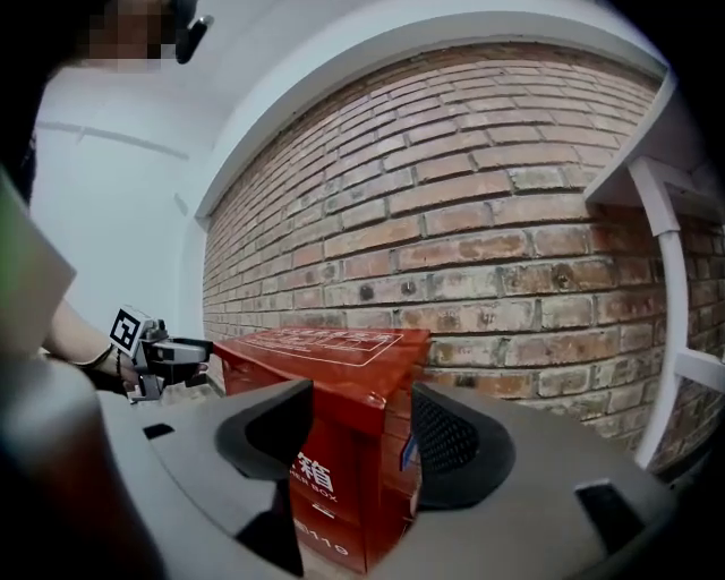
Question: From where this photo was taken, how far away is pixel (435, 152)? In inches, please.
Answer: It's 11.1 inches away.

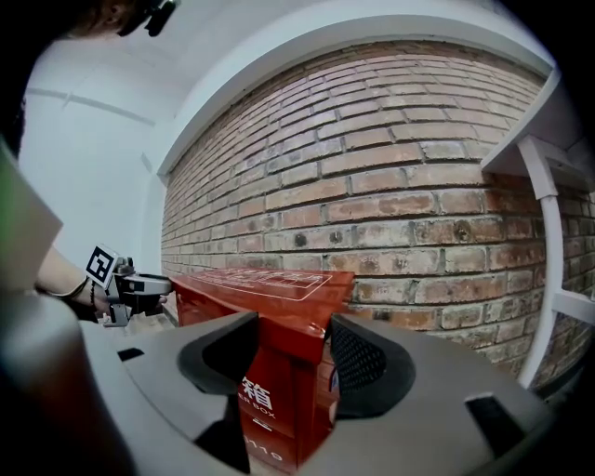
Question: From where this photo was taken, how far away is pixel (336, 159)? In inches, please.
Answer: It's 12.2 inches away.

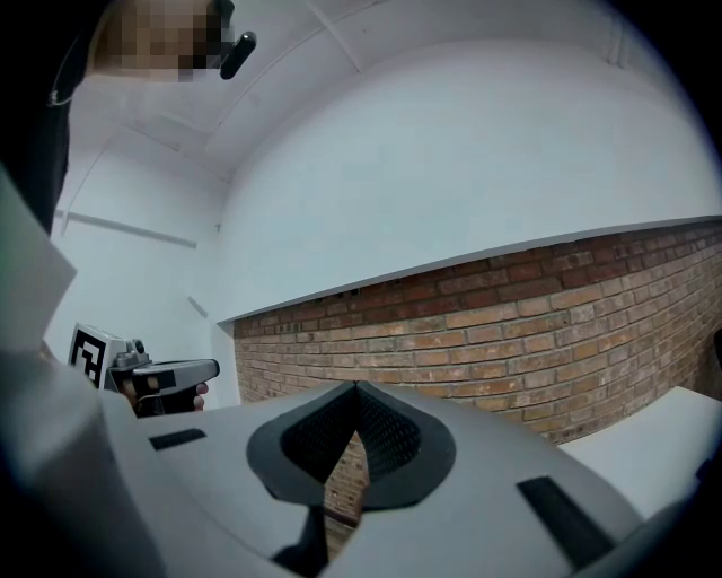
Question: From where this photo was taken, how far away is pixel (496, 329)? In inches, please.
Answer: It's 17.9 inches away.

